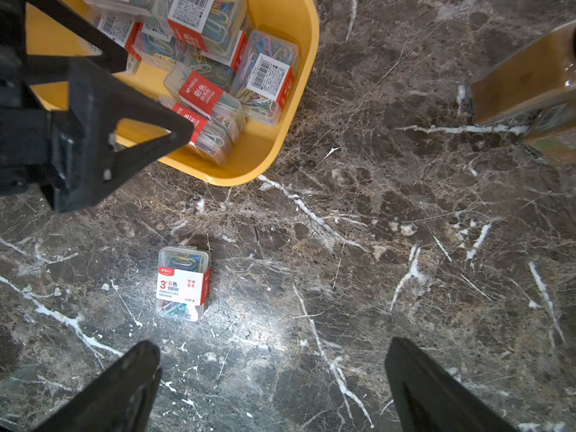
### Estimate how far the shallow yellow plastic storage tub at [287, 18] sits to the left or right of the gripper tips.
From here, 1.0 centimeters to the right.

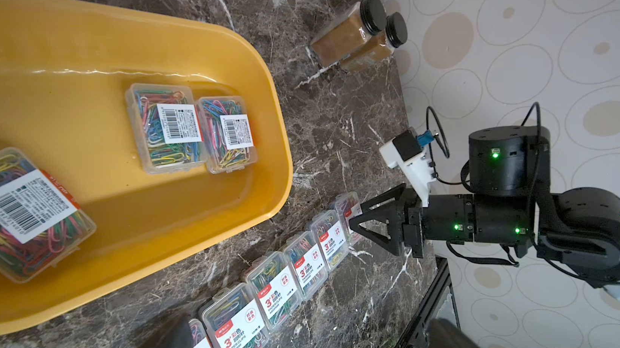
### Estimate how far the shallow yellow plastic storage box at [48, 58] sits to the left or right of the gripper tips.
From here, 18.2 centimeters to the left.

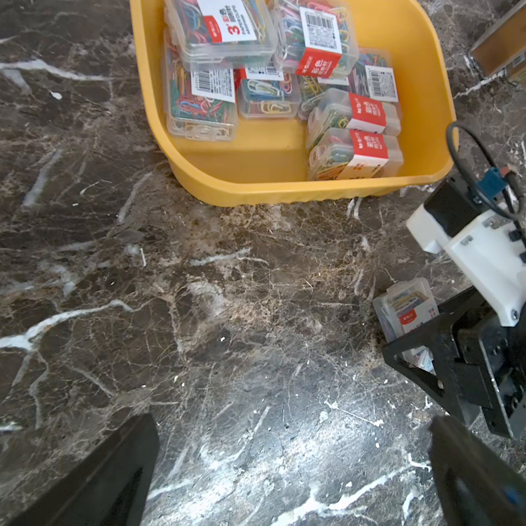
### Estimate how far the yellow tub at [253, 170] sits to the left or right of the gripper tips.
From here, 3.2 centimeters to the left.

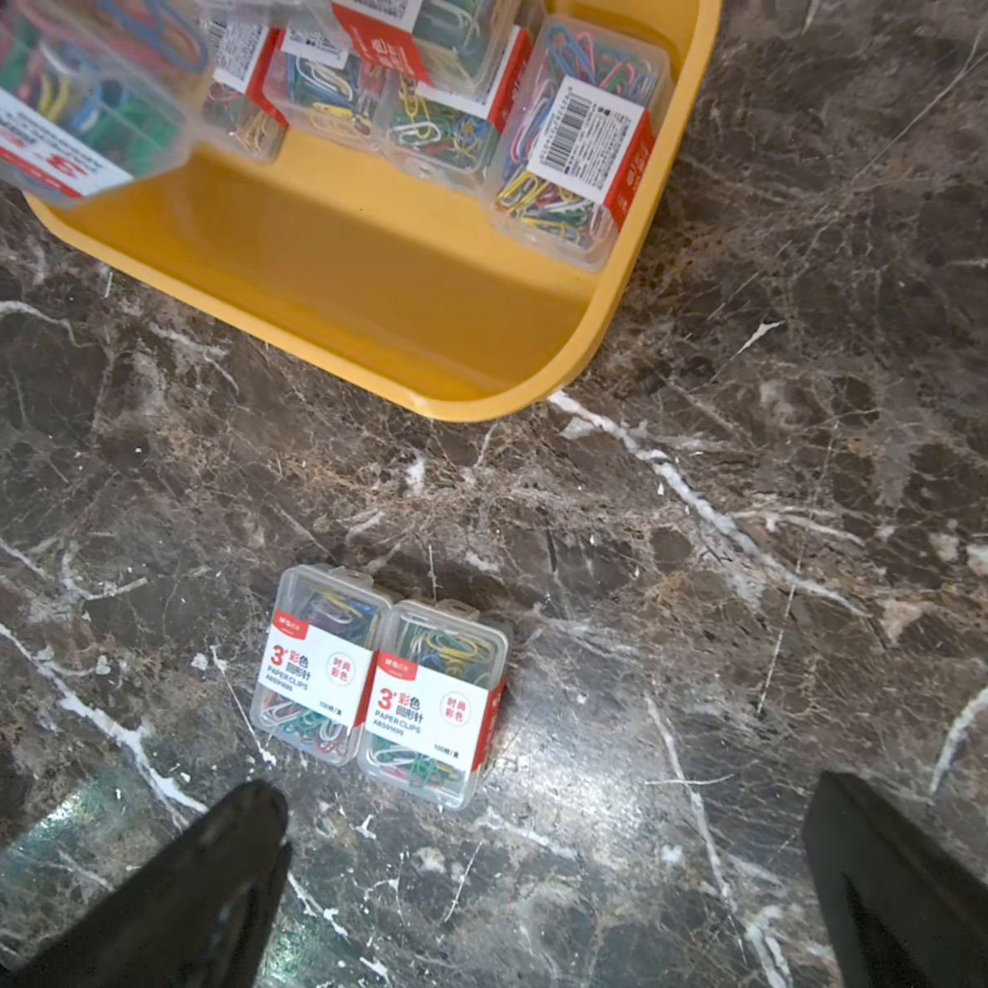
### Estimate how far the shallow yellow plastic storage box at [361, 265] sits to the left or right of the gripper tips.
From here, 8.5 centimeters to the left.

